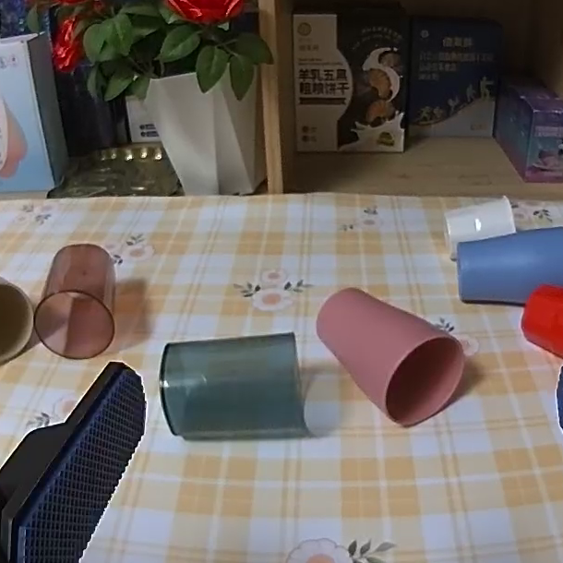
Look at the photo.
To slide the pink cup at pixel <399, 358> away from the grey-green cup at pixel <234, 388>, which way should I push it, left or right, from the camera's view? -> right
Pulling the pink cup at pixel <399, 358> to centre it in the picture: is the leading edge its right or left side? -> left
